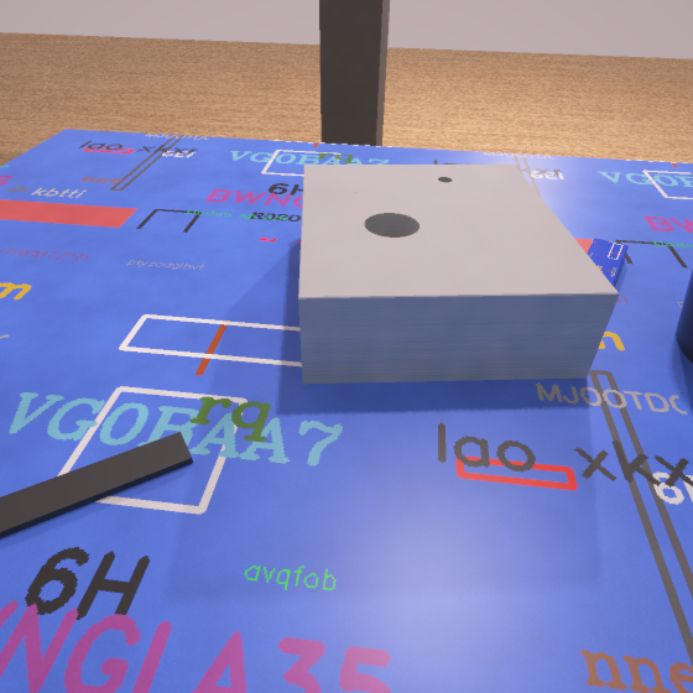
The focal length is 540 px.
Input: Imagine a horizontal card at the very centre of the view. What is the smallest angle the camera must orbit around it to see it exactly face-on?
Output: 52 degrees.
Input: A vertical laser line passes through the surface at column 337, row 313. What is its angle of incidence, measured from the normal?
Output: 90 degrees.
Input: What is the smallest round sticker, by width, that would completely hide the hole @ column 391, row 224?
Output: 3.0 cm.
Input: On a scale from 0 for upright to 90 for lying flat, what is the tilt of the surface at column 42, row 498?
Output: 90 degrees.
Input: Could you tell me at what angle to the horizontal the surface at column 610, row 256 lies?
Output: 0 degrees.
